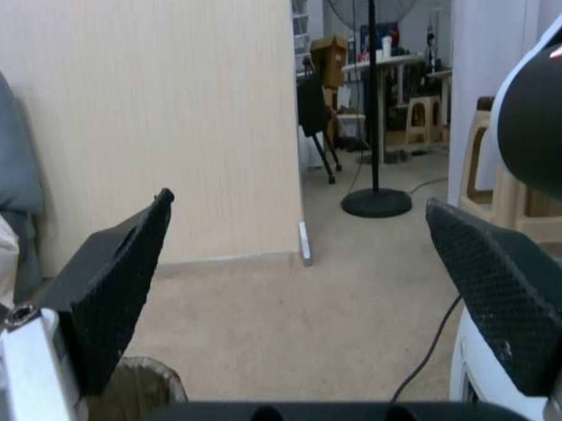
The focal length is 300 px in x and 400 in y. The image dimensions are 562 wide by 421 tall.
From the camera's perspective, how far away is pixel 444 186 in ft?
6.283

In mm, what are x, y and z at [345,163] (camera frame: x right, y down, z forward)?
(603, -326, 2788)

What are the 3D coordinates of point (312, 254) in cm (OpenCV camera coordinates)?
(13.4, 14.4, 128.5)

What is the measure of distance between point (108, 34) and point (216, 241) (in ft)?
2.460

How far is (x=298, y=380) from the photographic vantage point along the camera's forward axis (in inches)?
28.22

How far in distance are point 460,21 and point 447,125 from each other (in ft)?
7.508

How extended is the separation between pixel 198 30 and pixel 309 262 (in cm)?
80.9

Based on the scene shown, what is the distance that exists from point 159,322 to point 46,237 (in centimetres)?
72.8

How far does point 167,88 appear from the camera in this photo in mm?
1191

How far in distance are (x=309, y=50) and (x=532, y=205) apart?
3502mm

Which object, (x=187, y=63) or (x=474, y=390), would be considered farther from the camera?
(x=187, y=63)

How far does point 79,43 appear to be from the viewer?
1153 mm

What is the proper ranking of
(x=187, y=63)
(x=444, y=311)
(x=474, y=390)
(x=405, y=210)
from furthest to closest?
(x=405, y=210)
(x=187, y=63)
(x=444, y=311)
(x=474, y=390)

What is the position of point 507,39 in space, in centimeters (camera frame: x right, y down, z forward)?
(93.9, -53.2, 123.5)

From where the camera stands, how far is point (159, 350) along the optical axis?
86.5 cm

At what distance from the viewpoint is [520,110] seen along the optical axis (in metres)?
0.356

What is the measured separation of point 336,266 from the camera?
118.3 centimetres

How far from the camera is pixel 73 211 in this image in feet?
4.163

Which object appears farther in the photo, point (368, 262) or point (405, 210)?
point (405, 210)

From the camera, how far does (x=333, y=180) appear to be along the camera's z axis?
227.3 cm

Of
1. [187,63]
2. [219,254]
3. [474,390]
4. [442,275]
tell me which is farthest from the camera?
[219,254]

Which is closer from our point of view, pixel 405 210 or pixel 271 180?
pixel 271 180

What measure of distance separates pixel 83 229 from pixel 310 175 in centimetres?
170.6
